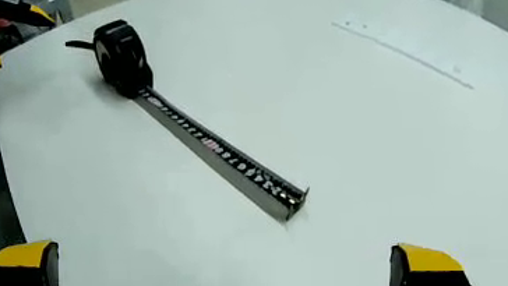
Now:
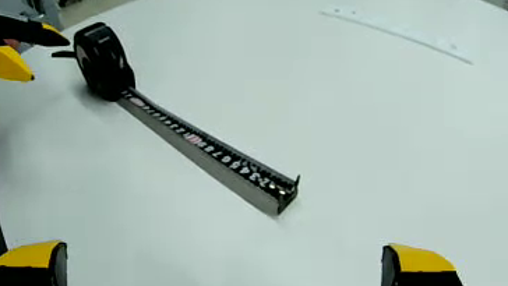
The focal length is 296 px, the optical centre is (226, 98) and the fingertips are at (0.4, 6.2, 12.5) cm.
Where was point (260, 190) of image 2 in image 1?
[272, 198]
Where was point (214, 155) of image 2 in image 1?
[230, 162]
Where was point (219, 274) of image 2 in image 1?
[225, 276]
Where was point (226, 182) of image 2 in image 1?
[240, 187]
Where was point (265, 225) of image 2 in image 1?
[274, 231]
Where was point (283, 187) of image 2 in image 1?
[293, 197]
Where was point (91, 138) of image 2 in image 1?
[108, 134]
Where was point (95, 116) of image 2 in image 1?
[110, 111]
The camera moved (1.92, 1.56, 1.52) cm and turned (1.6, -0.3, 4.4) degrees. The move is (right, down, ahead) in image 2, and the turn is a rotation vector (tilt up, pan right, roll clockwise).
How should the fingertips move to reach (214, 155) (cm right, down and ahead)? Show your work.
Match in image 1: (230, 162)
Lens distortion: small
Corrected for the turn = (230, 162) rotated by (-1.6, 0.3, -4.4) degrees = (237, 170)
Disparity in x = 237 - 214 = 23 px
Pixels from centre = 237 - 226 = 11 px
Depth = (focal length · move right - pixels from centre · move ahead) / disparity = (296 · 1.92 - 11 · 1.52) / 23 = (568.32 - 16.72) / 23 = 551.6 / 23 = 24.0 cm
Right of the camera = (x - centre x) · depth / focal length = (214 - 226) · 24.0 / 296 = -1.0 cm
Down from the camera = (y - centre y) · depth / focal length = (155 - 98) · 24.0 / 296 = 4.6 cm
From the fingertips = (right, down, depth) - fingertips = (-1.0, 4.6, 24.0) - (0.4, 6.2, 12.5) = (-1.4, -1.6, 11.5) cm
Between the fingers? no
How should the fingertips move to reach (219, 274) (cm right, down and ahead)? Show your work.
Match in image 1: (225, 276)
Lens distortion: too large to triangulate
Depth ≈ 16.3 cm
Right of the camera ≈ -0.4 cm
Down from the camera ≈ 11.1 cm
From the fingertips = (right, down, depth) - fingertips = (-0.4, 11.1, 16.3) - (0.4, 6.2, 12.5) = (-0.8, 4.9, 3.8) cm
Between the fingers? no
